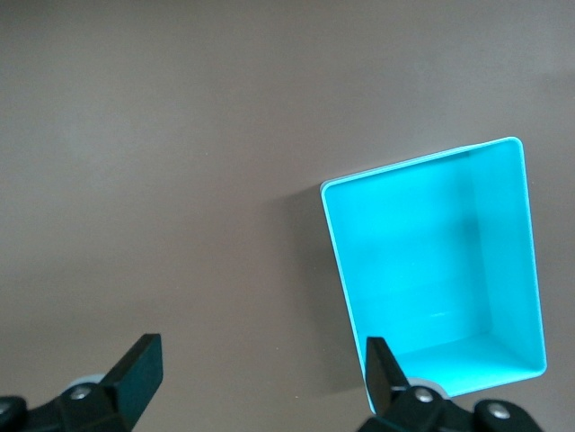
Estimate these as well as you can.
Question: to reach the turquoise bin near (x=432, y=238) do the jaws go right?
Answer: Yes

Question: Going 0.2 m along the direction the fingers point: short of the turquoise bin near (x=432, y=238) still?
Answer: Yes

